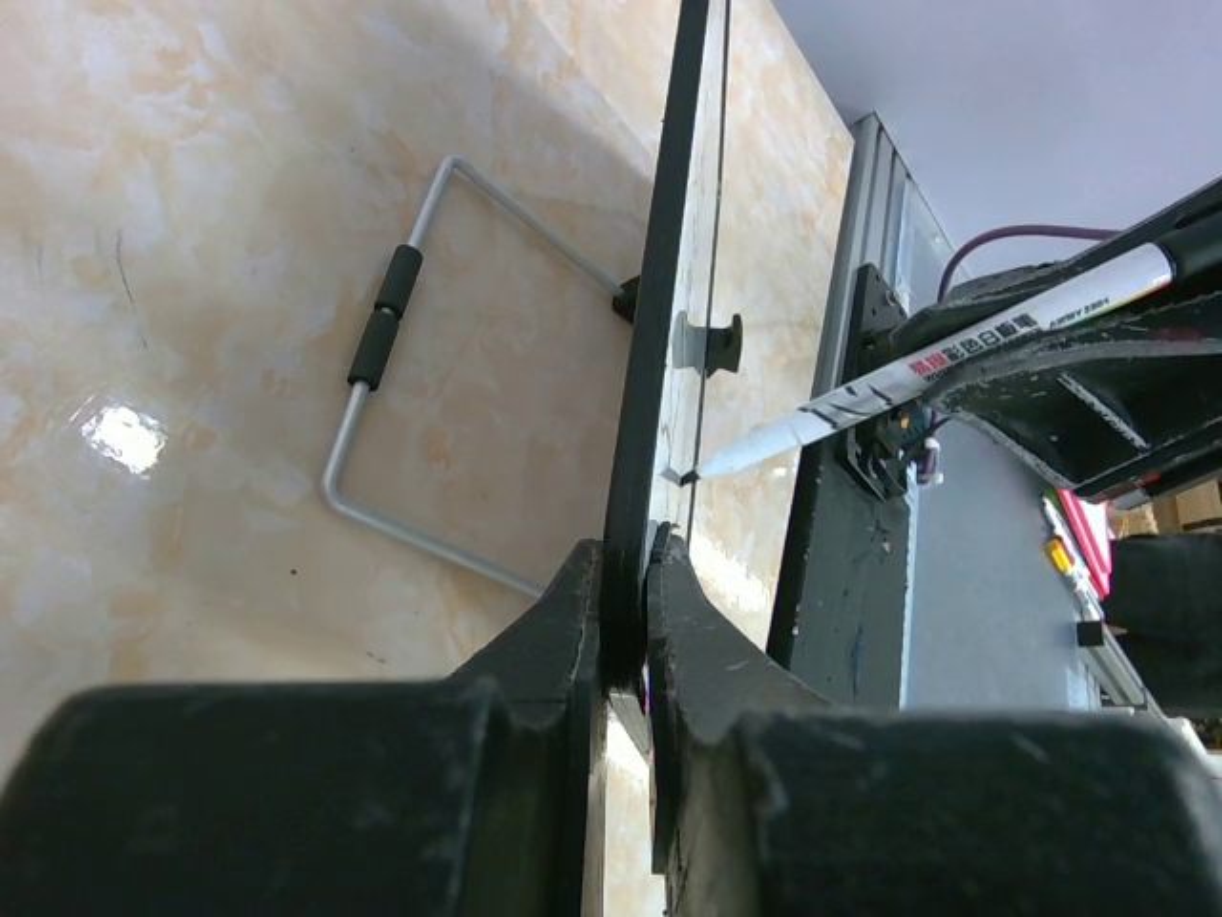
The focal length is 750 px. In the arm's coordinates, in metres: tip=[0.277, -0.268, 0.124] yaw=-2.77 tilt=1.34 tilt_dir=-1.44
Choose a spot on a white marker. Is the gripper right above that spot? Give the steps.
White marker: pixel (1138, 272)
Going straight down, the gripper lands at: (365, 619)
Gap right in the picture ≈ 0.082 m
Gap up in the picture ≈ 0.066 m
Picture right, in the arm's axes = (cos(yaw), sin(yaw)) = (cos(-2.77), sin(-2.77)) = (-0.932, -0.363)
Picture up, in the arm's axes = (-sin(yaw), cos(yaw)) = (0.363, -0.932)
Move = gap right * picture right + gap up * picture up = 0.082 * (-0.932, -0.363) + 0.066 * (0.363, -0.932) = (-0.052, -0.091) m
New position = tip + move = (0.277, -0.268) + (-0.052, -0.091) = (0.225, -0.359) m
Length of the move = sqrt((-0.052)^2 + (-0.091)^2) = 0.105 m
Lined up (within 0.02 m)? 0.105 >= 0.02, so no
